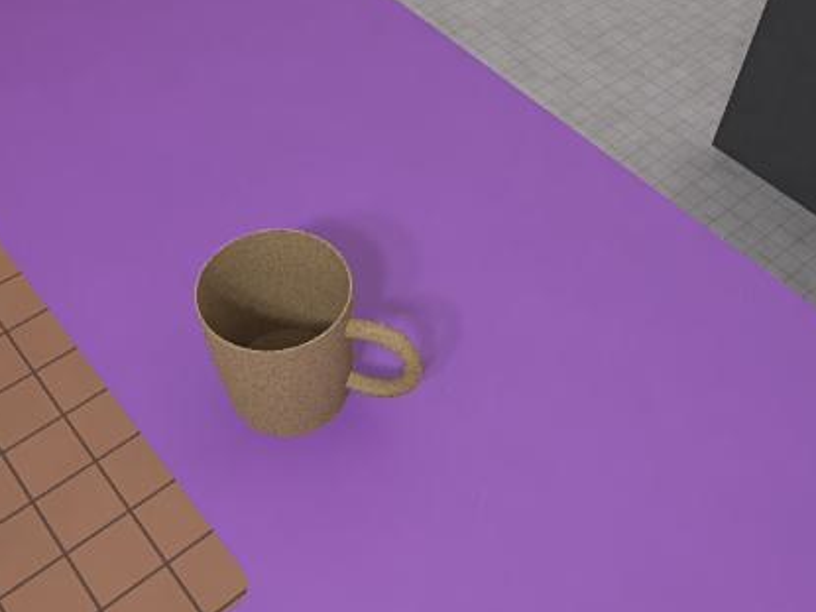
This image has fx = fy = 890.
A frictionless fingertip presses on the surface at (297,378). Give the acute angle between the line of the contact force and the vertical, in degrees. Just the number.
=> 89
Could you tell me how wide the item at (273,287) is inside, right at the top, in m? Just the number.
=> 0.072
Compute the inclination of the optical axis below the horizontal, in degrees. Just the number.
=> 53
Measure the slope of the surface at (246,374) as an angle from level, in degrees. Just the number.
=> 89
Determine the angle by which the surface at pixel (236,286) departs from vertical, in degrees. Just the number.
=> 2
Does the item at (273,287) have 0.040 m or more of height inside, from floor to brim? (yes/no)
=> Yes
